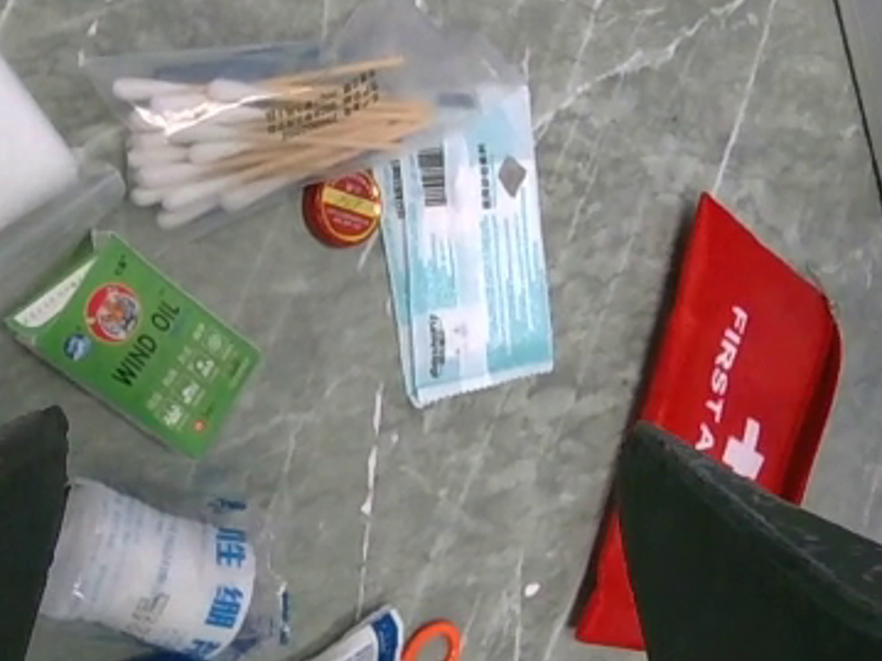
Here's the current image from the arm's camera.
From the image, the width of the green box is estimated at 3.4 centimeters.
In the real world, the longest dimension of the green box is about 6.0 centimeters.
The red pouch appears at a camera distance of 41.8 centimeters.
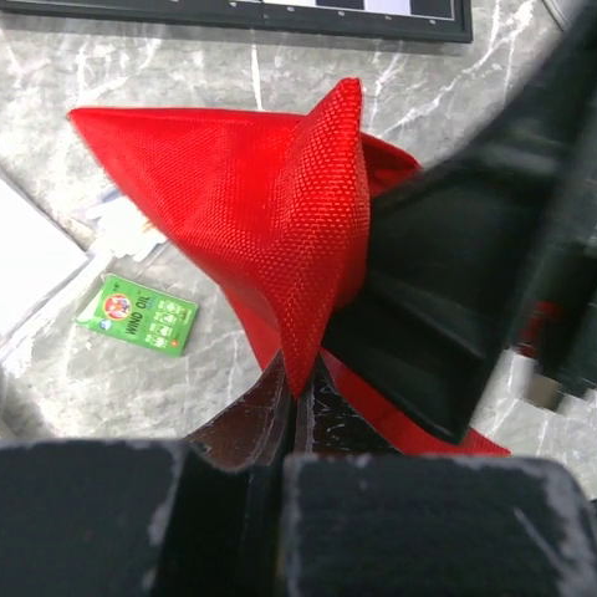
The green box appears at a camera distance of 29.4 centimeters.
